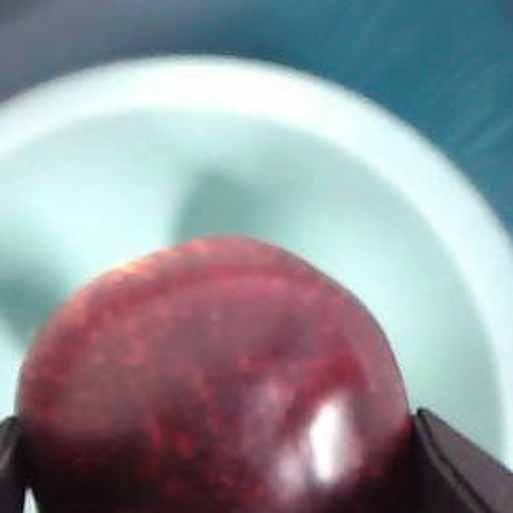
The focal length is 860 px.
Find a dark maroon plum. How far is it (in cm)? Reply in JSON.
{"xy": [213, 409], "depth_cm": 10.0}
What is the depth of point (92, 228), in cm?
19.7
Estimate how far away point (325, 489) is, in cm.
9.9
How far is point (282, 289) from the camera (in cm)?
11.2
